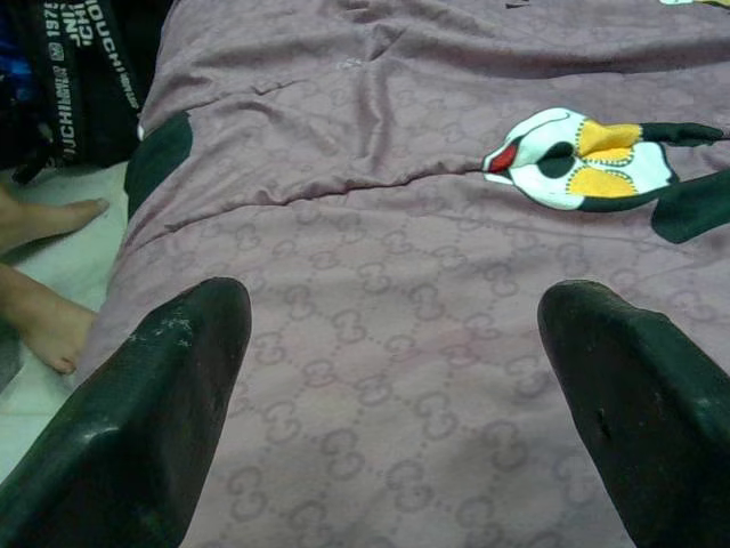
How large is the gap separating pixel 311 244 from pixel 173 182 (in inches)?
4.51

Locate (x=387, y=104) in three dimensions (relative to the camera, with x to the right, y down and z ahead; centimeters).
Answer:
(1.3, -10.7, 29.7)

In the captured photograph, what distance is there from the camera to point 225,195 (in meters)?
0.251

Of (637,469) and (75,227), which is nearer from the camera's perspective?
(637,469)

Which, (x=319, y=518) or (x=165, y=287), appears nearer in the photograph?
(x=319, y=518)

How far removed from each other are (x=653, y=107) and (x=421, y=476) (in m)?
0.270

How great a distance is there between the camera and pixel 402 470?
14.1 cm

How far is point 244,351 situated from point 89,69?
3.199ft

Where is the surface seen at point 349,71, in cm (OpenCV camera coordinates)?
(-1.2, -14.1, 32.7)

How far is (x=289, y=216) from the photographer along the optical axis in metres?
0.230

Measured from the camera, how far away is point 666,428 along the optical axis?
60mm

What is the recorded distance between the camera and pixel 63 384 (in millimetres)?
699

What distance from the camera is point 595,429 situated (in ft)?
0.257

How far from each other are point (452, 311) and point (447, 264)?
0.024 metres

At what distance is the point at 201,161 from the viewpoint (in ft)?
0.916

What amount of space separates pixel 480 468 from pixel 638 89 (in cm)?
27.9

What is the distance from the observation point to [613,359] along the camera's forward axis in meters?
0.073

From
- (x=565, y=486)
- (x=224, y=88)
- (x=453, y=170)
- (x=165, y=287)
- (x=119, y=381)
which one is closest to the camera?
(x=119, y=381)

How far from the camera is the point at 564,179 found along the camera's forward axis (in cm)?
23.6

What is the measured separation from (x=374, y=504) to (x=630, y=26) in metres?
0.397

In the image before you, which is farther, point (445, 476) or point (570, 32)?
point (570, 32)

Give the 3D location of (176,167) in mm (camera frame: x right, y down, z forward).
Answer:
(-118, -65, 288)

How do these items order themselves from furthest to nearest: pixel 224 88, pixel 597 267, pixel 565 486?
1. pixel 224 88
2. pixel 597 267
3. pixel 565 486
